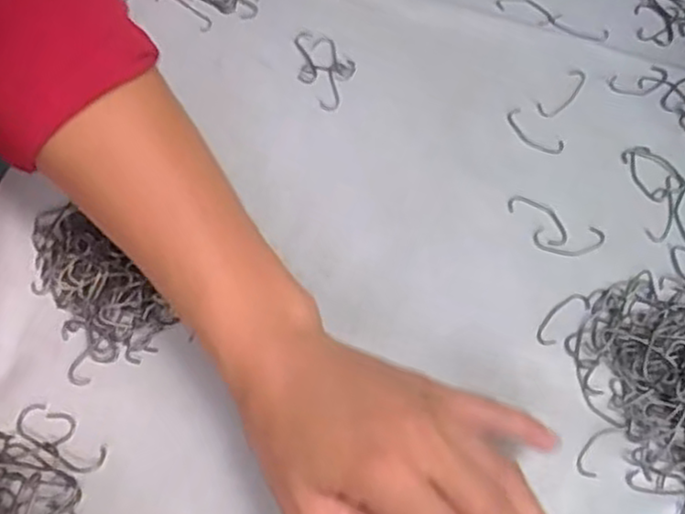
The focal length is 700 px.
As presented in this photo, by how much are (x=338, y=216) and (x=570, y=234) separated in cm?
12.9

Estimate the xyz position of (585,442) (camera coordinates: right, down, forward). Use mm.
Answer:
(117, 89, 332)

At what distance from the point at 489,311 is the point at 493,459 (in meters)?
0.102

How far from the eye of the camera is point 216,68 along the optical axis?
0.449 meters

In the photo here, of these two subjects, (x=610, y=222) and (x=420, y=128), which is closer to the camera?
(x=610, y=222)

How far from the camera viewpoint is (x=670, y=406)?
330 mm

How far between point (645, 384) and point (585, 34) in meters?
0.237

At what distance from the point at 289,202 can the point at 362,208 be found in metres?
0.040

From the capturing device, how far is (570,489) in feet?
1.064

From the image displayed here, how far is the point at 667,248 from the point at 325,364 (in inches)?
8.31

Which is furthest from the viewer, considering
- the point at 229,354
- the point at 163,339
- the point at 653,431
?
the point at 163,339

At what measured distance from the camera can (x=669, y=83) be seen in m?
0.427

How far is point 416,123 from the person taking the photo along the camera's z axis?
1.391 ft

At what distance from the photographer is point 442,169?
40.8cm

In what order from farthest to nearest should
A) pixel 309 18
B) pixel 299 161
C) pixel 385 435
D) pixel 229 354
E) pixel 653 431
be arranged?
pixel 309 18
pixel 299 161
pixel 653 431
pixel 229 354
pixel 385 435

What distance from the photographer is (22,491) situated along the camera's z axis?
0.334m

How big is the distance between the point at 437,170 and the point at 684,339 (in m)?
0.162

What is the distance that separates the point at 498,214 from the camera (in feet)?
1.275

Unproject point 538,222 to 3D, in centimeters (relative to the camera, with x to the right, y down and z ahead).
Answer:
(10.9, -1.9, 38.6)

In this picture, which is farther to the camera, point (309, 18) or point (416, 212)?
point (309, 18)

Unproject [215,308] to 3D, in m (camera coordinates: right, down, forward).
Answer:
(-0.051, 0.021, 0.291)

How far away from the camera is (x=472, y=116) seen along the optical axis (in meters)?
0.422

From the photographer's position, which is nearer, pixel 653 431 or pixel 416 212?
pixel 653 431
